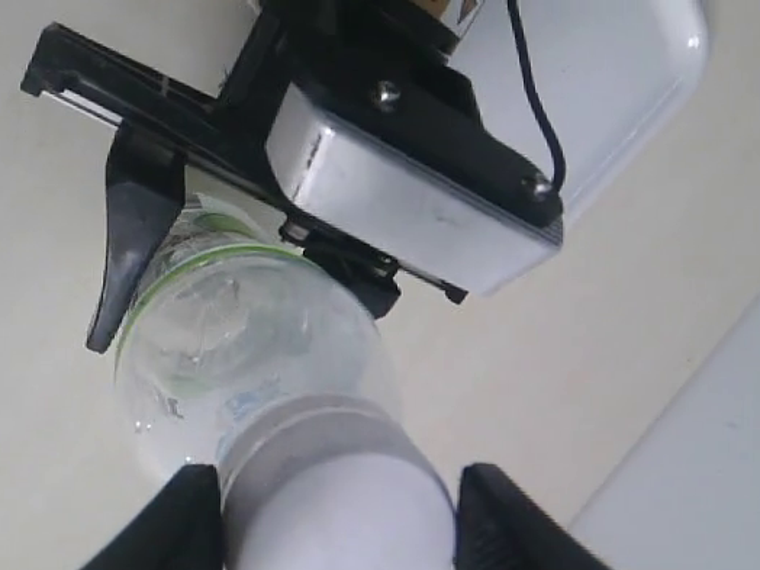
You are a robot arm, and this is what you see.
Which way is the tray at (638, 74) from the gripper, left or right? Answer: right
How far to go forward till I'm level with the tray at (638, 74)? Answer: roughly 33 cm
